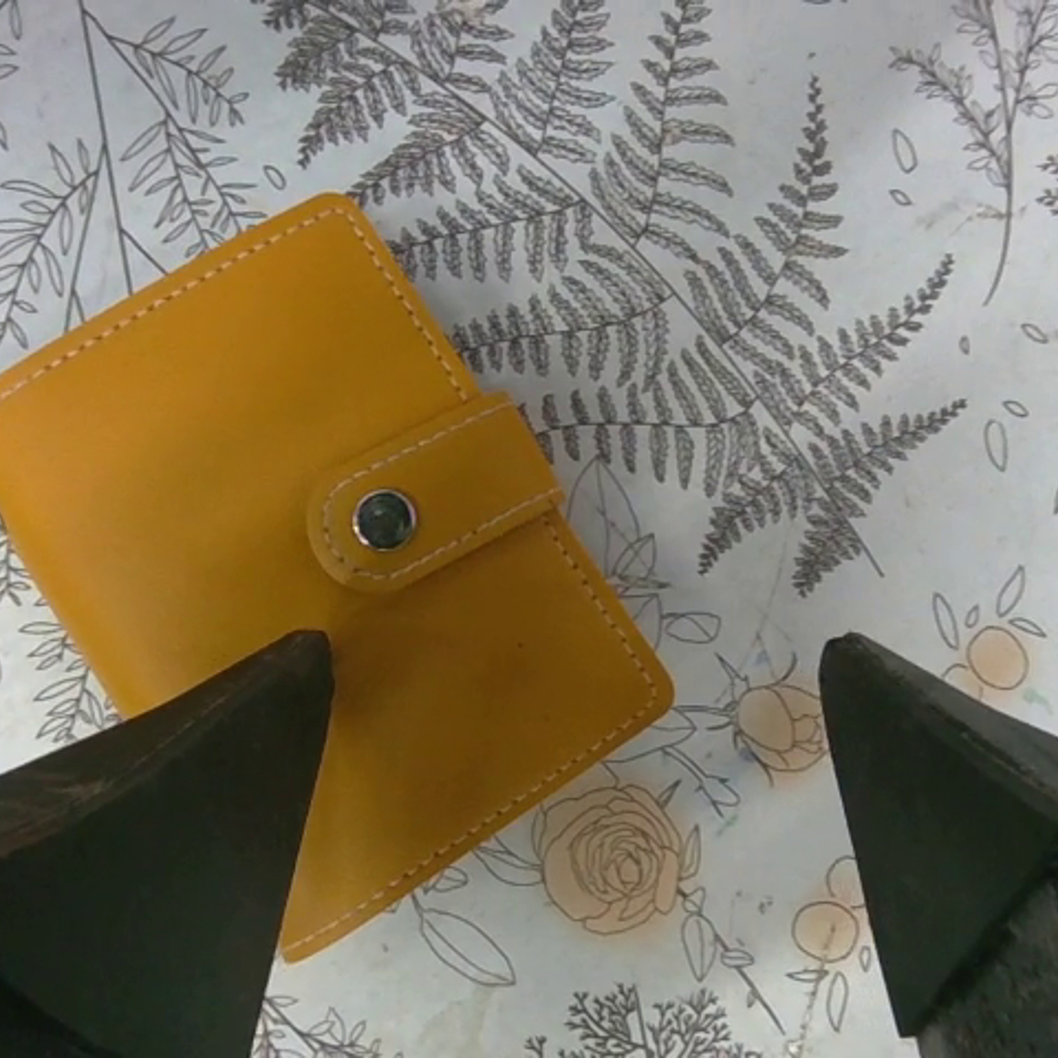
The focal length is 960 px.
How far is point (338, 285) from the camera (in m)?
0.154
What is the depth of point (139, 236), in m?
0.168
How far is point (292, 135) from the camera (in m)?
0.172
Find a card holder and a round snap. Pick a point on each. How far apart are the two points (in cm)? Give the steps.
Card holder: at (250, 463), depth ≈ 15.0 cm
Round snap: at (386, 512), depth ≈ 14.7 cm
Offset across the image ≈ 2.3 cm
Depth offset = 15.0 - 14.7 = 0.3 cm
Total distance = √(offset across the image² + depth offset²) = √(2.3² + 0.3²) = 2.3 cm
